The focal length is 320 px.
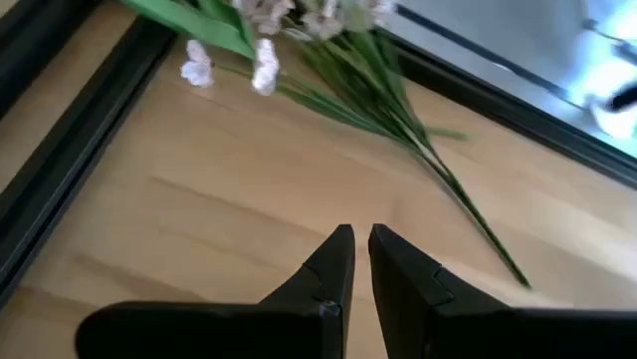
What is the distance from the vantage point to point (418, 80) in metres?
0.30

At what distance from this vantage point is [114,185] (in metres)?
0.20

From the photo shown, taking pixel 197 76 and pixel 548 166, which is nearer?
pixel 197 76

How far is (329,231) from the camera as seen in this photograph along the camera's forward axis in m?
0.23

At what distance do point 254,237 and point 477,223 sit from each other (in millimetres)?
184

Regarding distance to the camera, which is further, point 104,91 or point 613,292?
point 613,292

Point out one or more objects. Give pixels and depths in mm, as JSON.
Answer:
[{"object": "white-pink blossom spray", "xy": [328, 60], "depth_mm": 263}]

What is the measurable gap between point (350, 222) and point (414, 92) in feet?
0.47

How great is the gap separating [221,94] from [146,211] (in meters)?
0.10

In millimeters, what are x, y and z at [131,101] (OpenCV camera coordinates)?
(-126, -54, 213)

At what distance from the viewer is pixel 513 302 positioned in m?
0.25

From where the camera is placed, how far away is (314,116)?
256mm

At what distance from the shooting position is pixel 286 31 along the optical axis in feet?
0.84

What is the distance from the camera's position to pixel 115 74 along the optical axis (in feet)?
0.69

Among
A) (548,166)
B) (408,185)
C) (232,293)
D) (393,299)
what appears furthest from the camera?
(548,166)

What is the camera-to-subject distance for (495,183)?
0.29 m

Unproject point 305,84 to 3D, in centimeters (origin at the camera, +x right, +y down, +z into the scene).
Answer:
(-1.3, -7.9, 26.0)

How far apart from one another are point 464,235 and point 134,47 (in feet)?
0.93
